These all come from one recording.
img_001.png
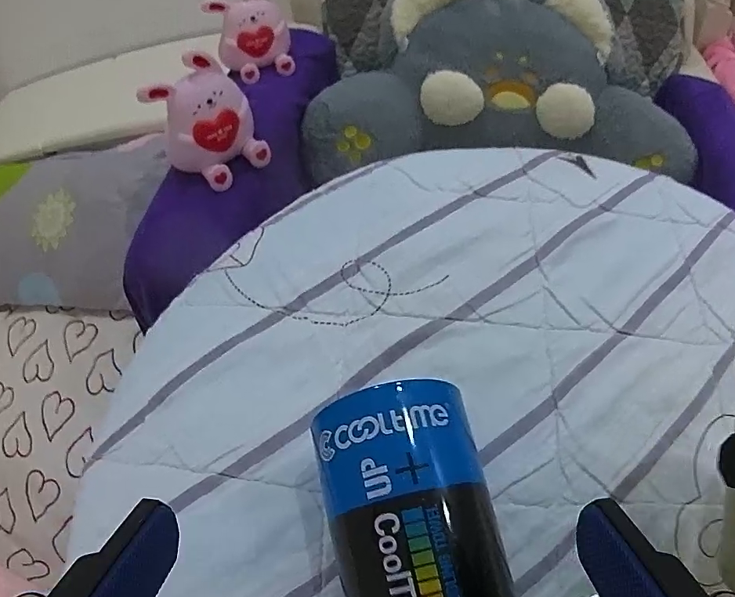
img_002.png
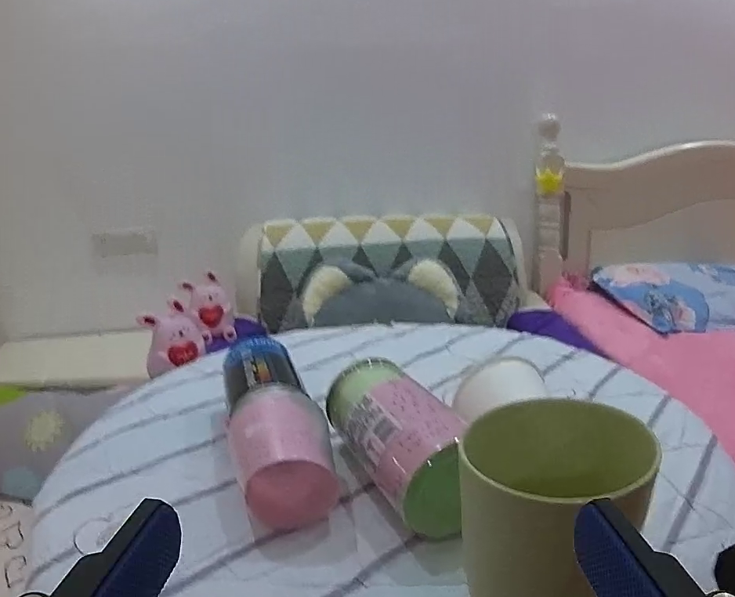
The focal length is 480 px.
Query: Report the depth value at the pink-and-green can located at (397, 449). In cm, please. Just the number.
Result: 24.9
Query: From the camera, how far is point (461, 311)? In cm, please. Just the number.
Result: 111.0
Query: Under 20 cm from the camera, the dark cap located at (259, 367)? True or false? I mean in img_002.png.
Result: False
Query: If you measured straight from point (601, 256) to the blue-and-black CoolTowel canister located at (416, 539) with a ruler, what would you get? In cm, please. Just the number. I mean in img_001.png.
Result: 21.2
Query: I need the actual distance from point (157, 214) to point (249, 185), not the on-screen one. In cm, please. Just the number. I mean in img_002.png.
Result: 30.7
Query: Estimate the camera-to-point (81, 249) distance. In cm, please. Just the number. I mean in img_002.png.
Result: 140.7
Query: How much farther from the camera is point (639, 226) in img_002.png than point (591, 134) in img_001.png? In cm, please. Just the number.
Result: 64.4
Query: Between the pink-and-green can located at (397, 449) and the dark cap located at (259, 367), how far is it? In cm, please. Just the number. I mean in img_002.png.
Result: 14.1
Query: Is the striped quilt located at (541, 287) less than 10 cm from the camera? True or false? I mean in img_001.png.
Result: False
